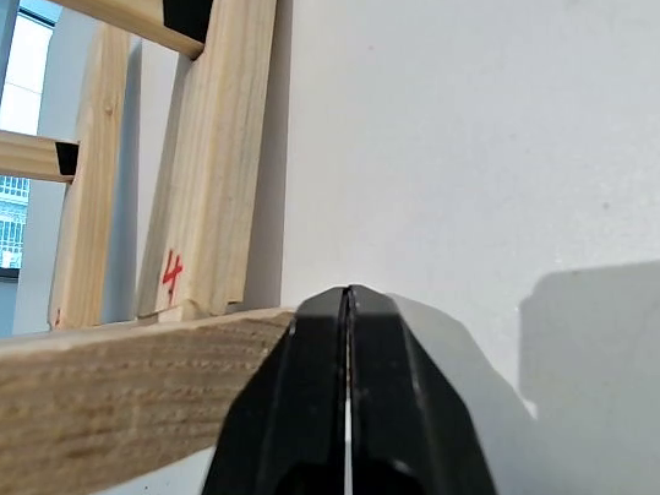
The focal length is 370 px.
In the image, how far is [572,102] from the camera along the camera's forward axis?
79 millimetres

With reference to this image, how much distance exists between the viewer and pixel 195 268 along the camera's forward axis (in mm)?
120

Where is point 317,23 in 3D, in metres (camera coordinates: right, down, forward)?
(-0.004, -0.079, 0.138)

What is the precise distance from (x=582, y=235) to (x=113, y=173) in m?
0.276

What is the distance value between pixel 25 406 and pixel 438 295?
92 mm

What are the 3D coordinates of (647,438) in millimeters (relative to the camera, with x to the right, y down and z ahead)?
(57, 34, 62)

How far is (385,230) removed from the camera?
10.6cm

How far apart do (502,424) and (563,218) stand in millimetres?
46

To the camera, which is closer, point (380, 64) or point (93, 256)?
point (380, 64)

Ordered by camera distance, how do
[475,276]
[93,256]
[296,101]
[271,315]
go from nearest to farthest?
[475,276], [271,315], [296,101], [93,256]

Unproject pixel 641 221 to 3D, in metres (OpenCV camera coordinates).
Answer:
(0.058, -0.005, 0.068)

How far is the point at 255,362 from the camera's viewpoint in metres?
0.106

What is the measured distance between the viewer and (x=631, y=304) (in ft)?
0.219

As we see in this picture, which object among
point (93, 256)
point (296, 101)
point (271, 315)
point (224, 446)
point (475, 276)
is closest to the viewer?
point (224, 446)

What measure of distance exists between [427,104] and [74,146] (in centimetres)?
26.8

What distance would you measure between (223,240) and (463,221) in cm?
7.8

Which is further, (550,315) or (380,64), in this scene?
(380,64)

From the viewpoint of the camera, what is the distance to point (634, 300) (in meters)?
0.067

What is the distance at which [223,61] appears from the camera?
0.135m

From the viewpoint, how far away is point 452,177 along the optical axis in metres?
0.095

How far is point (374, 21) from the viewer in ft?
0.396

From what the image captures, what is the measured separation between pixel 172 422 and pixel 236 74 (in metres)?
0.114

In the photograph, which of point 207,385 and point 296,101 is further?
point 296,101
